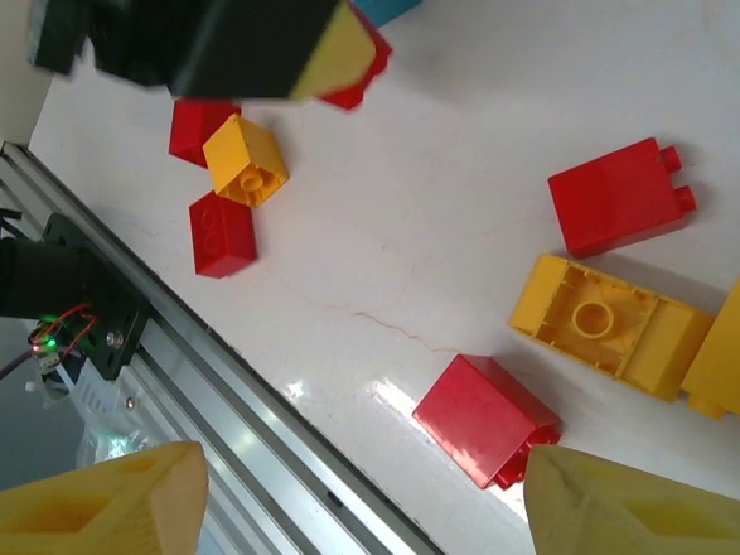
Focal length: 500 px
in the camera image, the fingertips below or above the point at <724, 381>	Below.
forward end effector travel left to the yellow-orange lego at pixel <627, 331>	7 cm.
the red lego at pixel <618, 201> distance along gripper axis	10 cm.
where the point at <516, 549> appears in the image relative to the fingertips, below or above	Below.
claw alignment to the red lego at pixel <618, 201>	Right: 9 cm, then up: 2 cm.
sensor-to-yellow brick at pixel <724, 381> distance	14 cm.
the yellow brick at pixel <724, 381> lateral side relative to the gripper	Right.
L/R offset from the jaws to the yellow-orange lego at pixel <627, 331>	Right: 9 cm.
